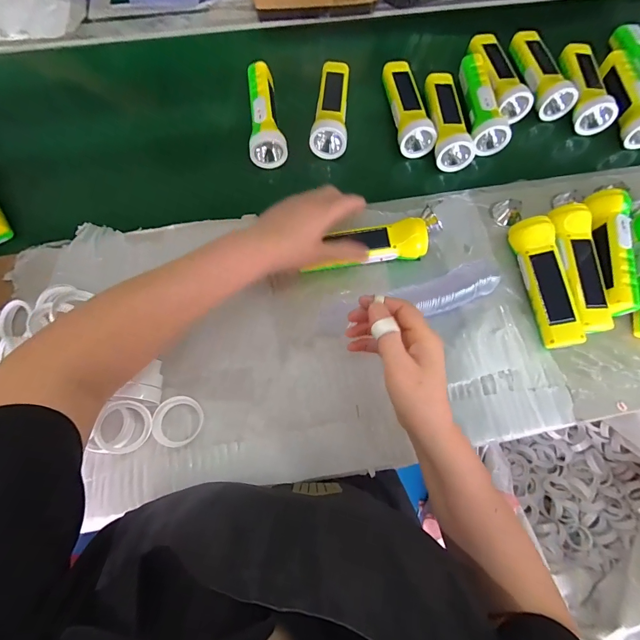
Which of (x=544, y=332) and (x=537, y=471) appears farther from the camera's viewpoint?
(x=537, y=471)

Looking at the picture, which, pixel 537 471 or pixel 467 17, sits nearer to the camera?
pixel 467 17

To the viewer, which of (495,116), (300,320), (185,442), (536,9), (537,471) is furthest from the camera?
(537,471)

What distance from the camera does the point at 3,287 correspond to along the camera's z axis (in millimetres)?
446

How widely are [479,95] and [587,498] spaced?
813 millimetres

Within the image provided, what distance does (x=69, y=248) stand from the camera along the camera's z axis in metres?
0.450

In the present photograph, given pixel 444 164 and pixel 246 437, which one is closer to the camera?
pixel 246 437

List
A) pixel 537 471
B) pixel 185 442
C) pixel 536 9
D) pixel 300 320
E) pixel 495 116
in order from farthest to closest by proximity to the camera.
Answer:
pixel 537 471, pixel 536 9, pixel 495 116, pixel 300 320, pixel 185 442

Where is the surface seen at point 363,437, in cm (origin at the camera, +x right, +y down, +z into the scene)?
(4.9, 13.0, 39.2)

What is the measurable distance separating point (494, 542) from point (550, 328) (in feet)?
0.799

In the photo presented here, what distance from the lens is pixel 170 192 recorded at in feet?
2.456

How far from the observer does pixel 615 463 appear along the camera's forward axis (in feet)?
2.454

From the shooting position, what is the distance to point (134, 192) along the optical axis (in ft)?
2.323

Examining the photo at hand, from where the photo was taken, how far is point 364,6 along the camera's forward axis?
21.55 inches

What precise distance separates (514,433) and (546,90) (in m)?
0.468

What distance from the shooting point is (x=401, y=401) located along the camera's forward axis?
30.7 centimetres

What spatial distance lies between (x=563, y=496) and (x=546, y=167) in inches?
26.77

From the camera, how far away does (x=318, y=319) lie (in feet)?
1.426

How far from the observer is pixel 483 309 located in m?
0.445

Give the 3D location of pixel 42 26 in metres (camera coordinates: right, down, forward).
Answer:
(-0.435, -0.460, 0.551)

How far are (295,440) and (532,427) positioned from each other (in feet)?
0.889

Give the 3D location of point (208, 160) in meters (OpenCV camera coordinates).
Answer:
(-0.242, -0.345, 0.764)

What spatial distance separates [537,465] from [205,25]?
3.530ft
